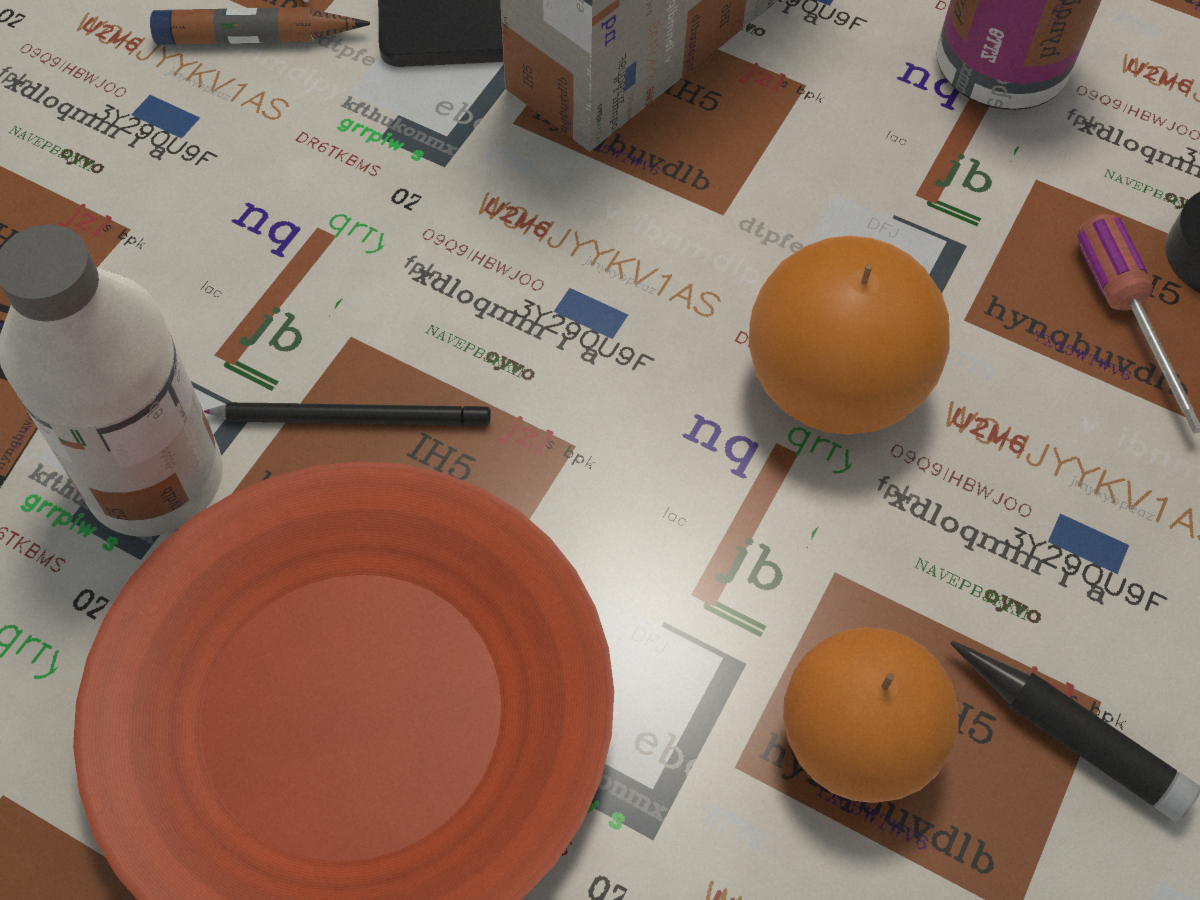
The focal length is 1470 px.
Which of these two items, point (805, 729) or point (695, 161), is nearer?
point (805, 729)

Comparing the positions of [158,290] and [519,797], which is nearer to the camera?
[519,797]

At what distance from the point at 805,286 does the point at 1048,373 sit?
0.14 meters

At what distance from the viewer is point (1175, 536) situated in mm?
605

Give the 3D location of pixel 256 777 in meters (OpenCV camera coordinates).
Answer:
(-0.128, 0.122, 0.545)

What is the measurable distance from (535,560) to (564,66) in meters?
0.23

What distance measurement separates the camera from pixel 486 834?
0.53 meters

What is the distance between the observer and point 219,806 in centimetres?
53.8

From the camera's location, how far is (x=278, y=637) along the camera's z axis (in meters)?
0.57

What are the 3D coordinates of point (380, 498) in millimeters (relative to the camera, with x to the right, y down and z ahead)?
(-88, 19, 589)

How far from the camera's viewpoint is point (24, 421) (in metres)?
0.62

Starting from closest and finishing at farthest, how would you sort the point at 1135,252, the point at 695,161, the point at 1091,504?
the point at 1091,504 → the point at 1135,252 → the point at 695,161

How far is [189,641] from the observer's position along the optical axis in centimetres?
56.5

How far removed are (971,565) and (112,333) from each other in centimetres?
34.3

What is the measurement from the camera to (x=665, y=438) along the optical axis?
623 millimetres

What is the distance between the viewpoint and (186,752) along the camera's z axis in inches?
21.51

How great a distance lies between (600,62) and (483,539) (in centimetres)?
22.4
